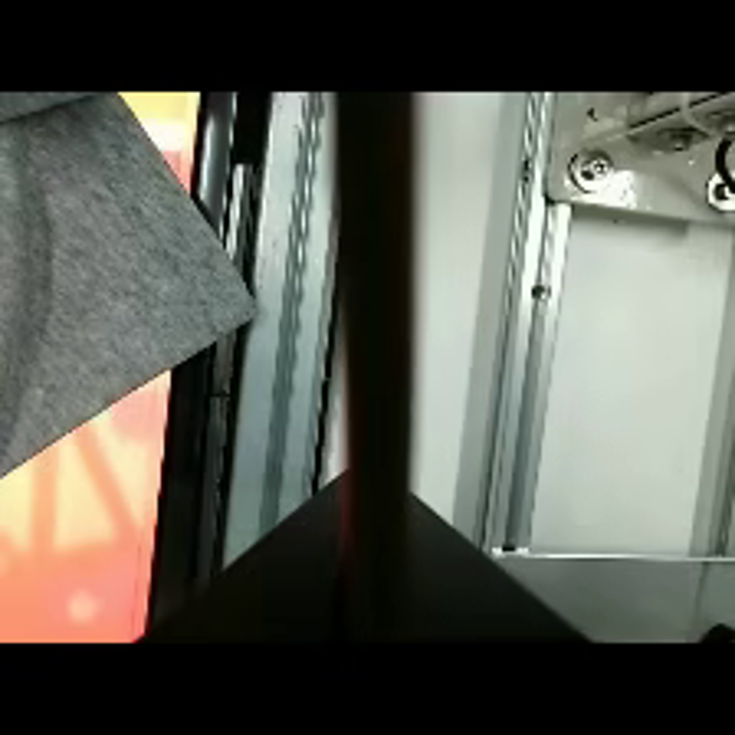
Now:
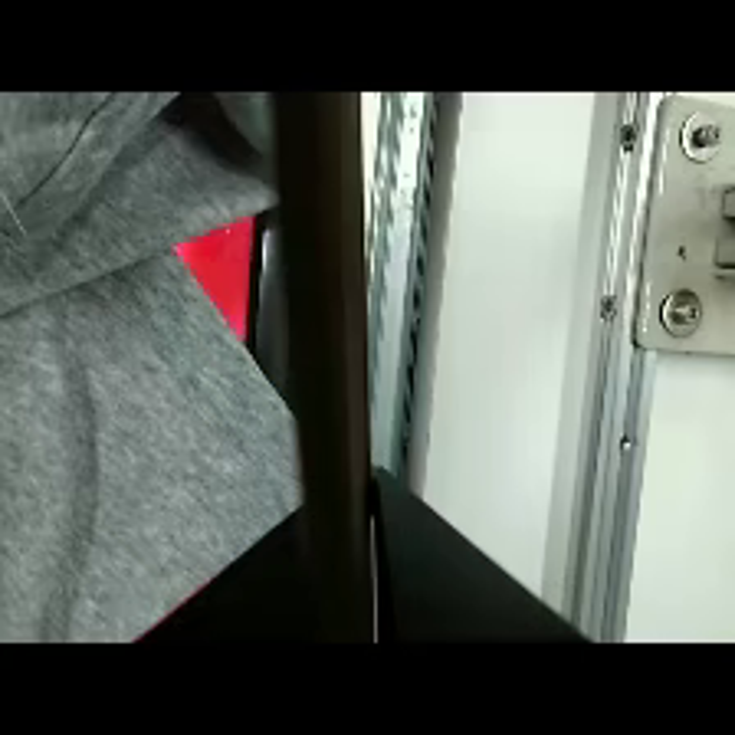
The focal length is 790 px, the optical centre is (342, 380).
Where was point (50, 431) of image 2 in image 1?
[3, 228]
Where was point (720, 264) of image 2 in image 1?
[631, 124]
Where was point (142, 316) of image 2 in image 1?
[93, 152]
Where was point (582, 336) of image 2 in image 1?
[502, 198]
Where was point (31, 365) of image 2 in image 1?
out of view
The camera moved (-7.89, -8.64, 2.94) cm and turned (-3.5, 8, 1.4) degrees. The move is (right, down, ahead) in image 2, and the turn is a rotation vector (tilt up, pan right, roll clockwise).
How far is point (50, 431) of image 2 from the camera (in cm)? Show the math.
In image 1: (3, 228)
Lens distortion: small
Corrected for the turn = (3, 228) rotated by (3.5, -8, -1.4) degrees = (-148, 174)
Shift in y = 174 - 431 = -257 px
Pixels from centre = 174 - 380 = -206 px
Depth = (focal length * move down - pixels from centre * move ahead) / shift = (790 * (-8.64) - (-206) * 2.94) / (-257) = (-6825.6 - (-605.64)) / (-257) = -6219.96 / (-257) = 24.2 cm
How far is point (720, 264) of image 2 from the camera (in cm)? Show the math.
In image 1: (631, 124)
Lens distortion: small
Corrected for the turn = (631, 124) rotated by (3.5, -8, -1.4) degrees = (509, 75)
Shift in x = 509 - 720 = -211 px
Pixels from centre = 509 - 342 = 167 px
Depth = (focal length * move right - pixels from centre * move ahead) / shift = (790 * (-7.89) - 167 * 2.94) / (-211) = (-6233.1 - 490.98) / (-211) = -6724.08 / (-211) = 31.9 cm
